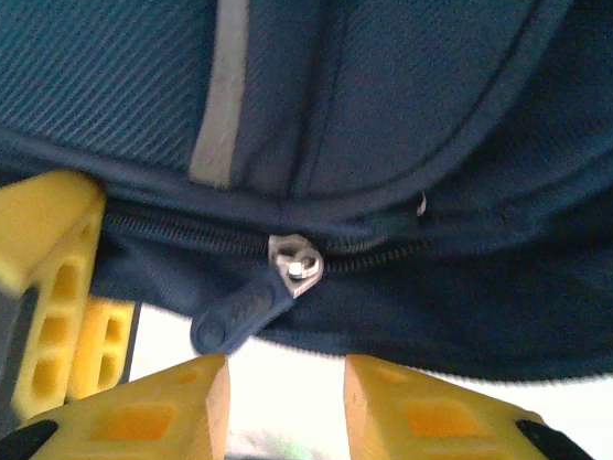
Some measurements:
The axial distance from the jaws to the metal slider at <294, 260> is 2.3 centimeters.
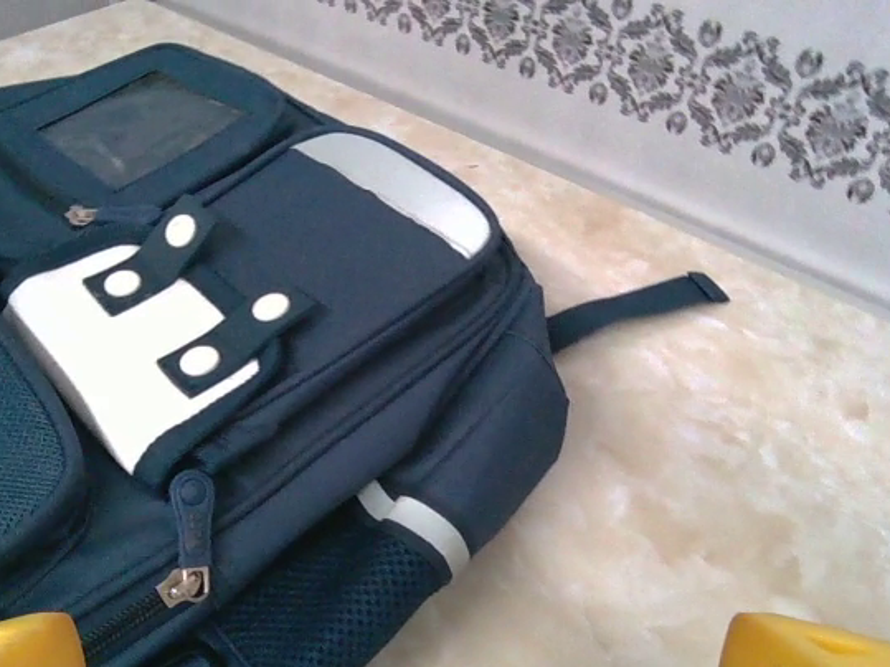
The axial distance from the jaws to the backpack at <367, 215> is 22.6 centimeters.
